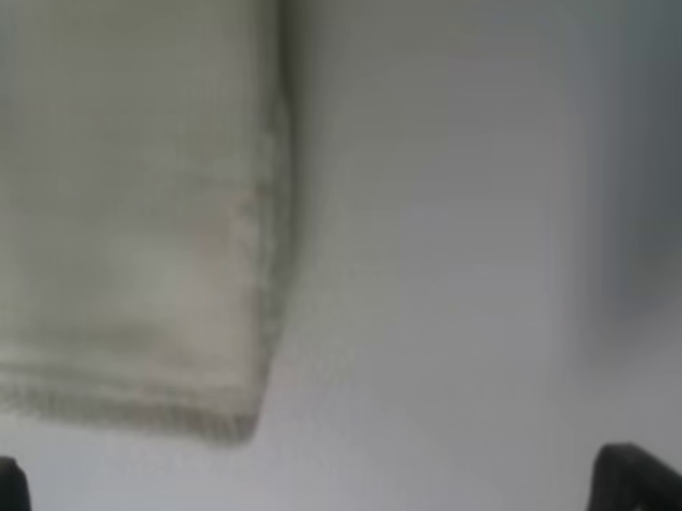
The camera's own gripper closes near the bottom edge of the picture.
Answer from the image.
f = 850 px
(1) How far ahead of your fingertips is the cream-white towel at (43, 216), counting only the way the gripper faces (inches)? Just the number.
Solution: 1
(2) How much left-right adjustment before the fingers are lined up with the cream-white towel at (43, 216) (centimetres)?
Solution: left 4
